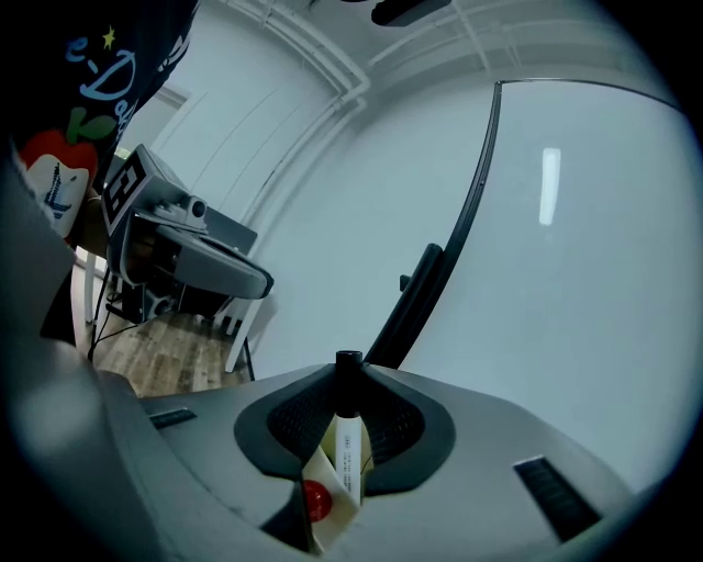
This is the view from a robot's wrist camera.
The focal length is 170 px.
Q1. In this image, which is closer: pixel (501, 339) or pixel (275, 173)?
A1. pixel (501, 339)

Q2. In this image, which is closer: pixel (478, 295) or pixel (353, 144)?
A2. pixel (478, 295)

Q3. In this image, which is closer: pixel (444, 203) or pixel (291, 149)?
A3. pixel (444, 203)

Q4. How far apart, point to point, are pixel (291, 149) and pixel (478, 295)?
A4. roughly 1.714 m

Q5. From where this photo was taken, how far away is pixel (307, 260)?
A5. roughly 1.066 m

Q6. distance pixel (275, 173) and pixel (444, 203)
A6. roughly 1.377 m

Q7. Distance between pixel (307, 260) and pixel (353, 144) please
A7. roughly 1.324 m

